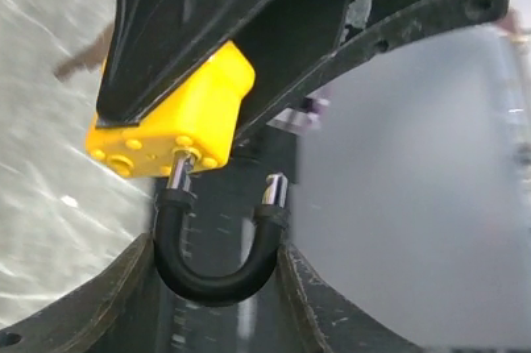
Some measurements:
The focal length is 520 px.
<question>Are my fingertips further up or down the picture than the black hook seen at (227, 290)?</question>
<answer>up</answer>
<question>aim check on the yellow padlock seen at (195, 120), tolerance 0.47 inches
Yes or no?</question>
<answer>no</answer>
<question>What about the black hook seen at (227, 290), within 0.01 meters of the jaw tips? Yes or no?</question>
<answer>no</answer>
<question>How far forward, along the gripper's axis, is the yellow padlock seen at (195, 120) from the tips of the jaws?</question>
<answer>2 centimeters</answer>
